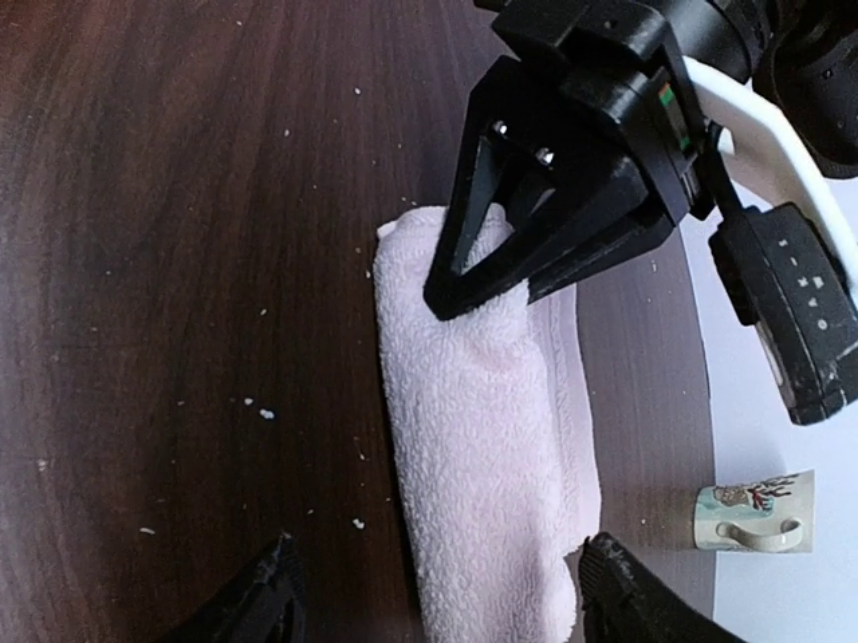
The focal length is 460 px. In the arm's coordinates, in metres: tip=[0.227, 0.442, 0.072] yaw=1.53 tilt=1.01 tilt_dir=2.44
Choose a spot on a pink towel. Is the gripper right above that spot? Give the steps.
Pink towel: pixel (484, 387)
Where the gripper would land: (313, 530)
Offset right in the picture: about 0.032 m
Offset up in the picture: about 0.045 m
Picture right, in the arm's axes = (cos(yaw), sin(yaw)) = (cos(1.53), sin(1.53)) = (0.041, 0.999)
Picture up, in the arm's axes = (-sin(yaw), cos(yaw)) = (-0.999, 0.041)
Move = offset right * picture right + offset up * picture up = 0.032 * (0.041, 0.999) + 0.045 * (-0.999, 0.041) = (-0.044, 0.034) m
Goal = tip + move = (0.227, 0.442) + (-0.044, 0.034) = (0.183, 0.476) m
Distance to move = sqrt((-0.044)^2 + 0.034^2) = 0.056 m
Lined up (within 0.02 m)? 0.056 >= 0.02, so no
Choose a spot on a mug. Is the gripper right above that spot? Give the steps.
Mug: pixel (764, 516)
Where the gripper would land: (313, 530)
Offset right in the picture: about 0.442 m
Offset up in the picture: about -0.063 m, after correcting for the viewing angle (in raw pixels, the point is above the landing spot)
Picture right, in the arm's axes = (cos(yaw), sin(yaw)) = (cos(1.53), sin(1.53)) = (0.041, 0.999)
Picture up, in the arm's axes = (-sin(yaw), cos(yaw)) = (-0.999, 0.041)
Move = offset right * picture right + offset up * picture up = 0.442 * (0.041, 0.999) + (-0.063) * (-0.999, 0.041) = (0.081, 0.439) m
Goal = tip + move = (0.227, 0.442) + (0.081, 0.439) = (0.308, 0.881) m
Distance to move = sqrt(0.081^2 + 0.439^2) = 0.446 m
Lined up (within 0.02 m)? 0.446 >= 0.02, so no
